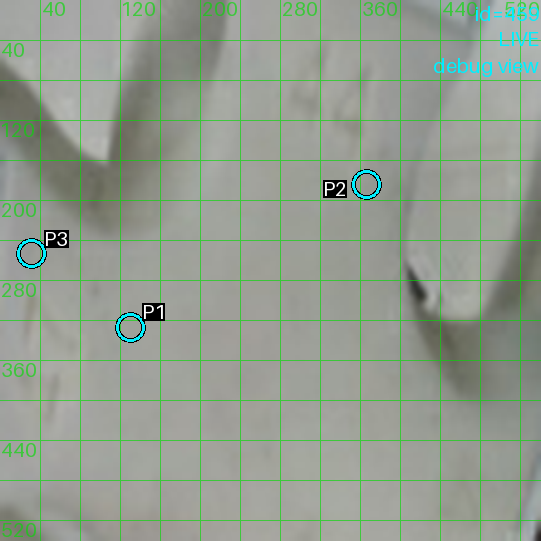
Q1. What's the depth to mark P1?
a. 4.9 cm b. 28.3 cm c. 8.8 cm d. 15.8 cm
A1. c. 8.8 cm

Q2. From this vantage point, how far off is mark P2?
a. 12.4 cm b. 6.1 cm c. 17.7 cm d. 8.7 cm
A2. d. 8.7 cm

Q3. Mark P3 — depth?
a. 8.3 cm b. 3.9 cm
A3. a. 8.3 cm

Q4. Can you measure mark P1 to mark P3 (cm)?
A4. 1.2 cm

